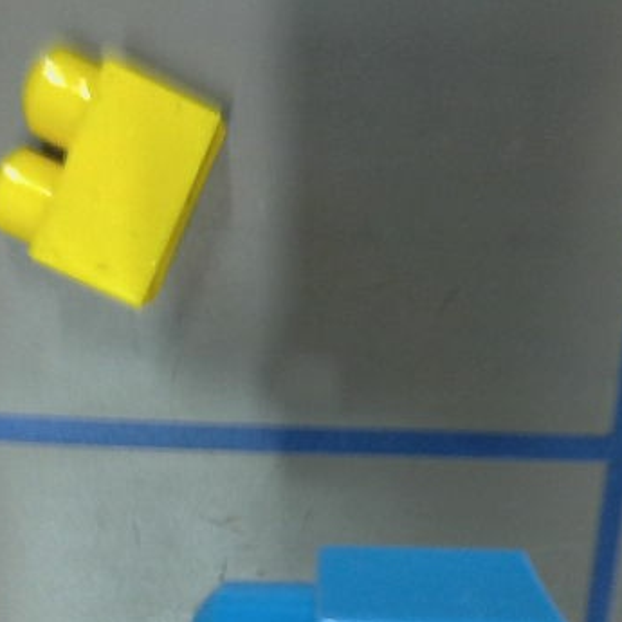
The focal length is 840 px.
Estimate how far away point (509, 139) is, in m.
0.281
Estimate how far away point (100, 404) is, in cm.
29.6
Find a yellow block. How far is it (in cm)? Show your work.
Position in the image: (101, 219)
Opposite edges: (57, 269), (142, 68)
Size in pixels = √((142 − 57)² + (269 − 68)²) = 218 px
Physical size ≈ 6.4 cm
Depth = focal length × physical size / size in pixels = 840 × 6.4 / 218 = 24.7 cm
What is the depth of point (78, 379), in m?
0.293
